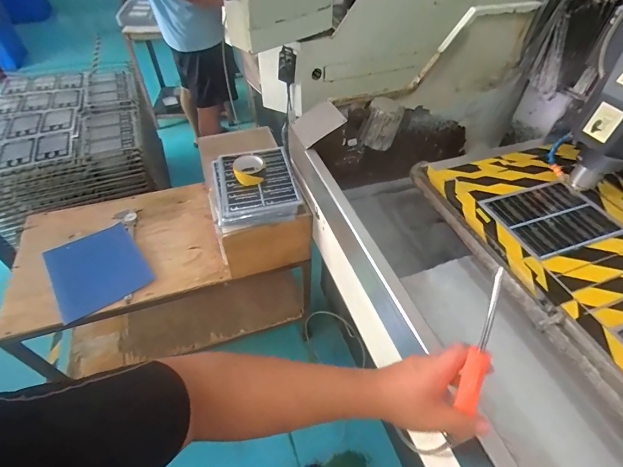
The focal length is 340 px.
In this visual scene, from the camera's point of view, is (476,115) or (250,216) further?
(476,115)

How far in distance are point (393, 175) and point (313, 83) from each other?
625 millimetres

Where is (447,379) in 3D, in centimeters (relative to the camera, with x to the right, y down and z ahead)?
(14.4, 15.5, 36.0)

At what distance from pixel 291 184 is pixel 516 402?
70.1 cm

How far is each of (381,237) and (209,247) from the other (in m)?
0.562

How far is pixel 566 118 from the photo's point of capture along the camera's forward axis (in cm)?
103.1

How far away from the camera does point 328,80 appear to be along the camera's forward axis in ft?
5.015

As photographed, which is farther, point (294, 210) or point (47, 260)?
point (47, 260)

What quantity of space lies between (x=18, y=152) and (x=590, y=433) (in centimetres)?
179.0

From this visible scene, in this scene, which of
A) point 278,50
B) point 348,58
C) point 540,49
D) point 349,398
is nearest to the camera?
point 349,398

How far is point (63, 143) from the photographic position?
142.4 centimetres

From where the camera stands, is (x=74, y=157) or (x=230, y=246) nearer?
(x=230, y=246)

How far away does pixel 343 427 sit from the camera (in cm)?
126.1

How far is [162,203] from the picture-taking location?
1222mm

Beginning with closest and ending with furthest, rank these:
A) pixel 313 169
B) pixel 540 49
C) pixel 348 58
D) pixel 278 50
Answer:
pixel 313 169 → pixel 540 49 → pixel 278 50 → pixel 348 58

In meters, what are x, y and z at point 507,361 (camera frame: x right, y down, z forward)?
(0.386, 0.253, 0.668)

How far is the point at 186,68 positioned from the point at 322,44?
842 millimetres

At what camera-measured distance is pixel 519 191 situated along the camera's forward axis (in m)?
0.889

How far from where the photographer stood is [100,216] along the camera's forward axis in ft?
3.789

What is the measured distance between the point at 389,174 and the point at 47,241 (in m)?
1.127

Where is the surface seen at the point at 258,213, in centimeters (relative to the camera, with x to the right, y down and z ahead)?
(-13.9, -5.2, 88.9)

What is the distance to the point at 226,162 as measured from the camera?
100.3 cm

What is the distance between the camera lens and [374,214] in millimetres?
1123
